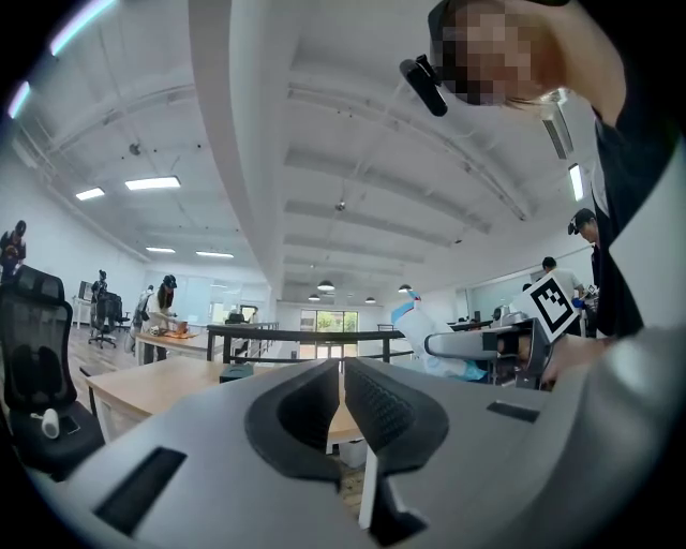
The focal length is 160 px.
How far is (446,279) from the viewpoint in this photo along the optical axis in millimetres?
5633

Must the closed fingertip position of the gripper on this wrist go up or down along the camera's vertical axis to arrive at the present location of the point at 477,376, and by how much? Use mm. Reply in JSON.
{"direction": "down", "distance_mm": 55}

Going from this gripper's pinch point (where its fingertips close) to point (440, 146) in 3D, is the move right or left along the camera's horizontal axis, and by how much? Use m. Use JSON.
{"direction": "right", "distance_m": 1.471}

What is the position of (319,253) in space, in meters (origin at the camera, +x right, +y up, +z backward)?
(-0.889, 0.837, -6.058)

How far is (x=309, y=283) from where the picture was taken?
707.7cm

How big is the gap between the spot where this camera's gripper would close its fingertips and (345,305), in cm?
687.2

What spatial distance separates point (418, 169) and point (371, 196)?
121.6 centimetres

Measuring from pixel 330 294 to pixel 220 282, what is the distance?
172.83 inches

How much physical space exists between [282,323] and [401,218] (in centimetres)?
598.9

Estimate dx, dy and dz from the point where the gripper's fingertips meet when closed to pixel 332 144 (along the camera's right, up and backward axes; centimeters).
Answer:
(-17.9, 218.8, -209.0)

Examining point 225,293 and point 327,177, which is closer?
point 327,177

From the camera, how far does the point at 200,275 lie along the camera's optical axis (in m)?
4.753

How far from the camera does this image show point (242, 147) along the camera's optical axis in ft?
2.934

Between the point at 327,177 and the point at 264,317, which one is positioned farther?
the point at 264,317

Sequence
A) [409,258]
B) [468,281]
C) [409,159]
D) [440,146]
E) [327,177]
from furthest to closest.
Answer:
1. [409,258]
2. [468,281]
3. [327,177]
4. [409,159]
5. [440,146]

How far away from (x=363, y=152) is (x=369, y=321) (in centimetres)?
607.9

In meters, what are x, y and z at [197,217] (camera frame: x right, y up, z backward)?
(-4.360, 1.756, -3.725)

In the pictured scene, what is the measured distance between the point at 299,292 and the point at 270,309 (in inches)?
60.39

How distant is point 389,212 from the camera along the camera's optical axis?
4.056 m

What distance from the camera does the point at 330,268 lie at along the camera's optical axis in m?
6.528

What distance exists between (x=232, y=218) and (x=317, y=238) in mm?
2746

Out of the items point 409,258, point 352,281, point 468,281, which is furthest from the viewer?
point 352,281

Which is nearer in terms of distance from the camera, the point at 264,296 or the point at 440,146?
the point at 440,146

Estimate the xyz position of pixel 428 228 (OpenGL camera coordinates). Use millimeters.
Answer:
(2662, 1469, -4640)

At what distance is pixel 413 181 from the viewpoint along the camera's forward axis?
9.515 ft

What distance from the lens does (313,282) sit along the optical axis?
7.083 m

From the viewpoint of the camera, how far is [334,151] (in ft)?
7.696
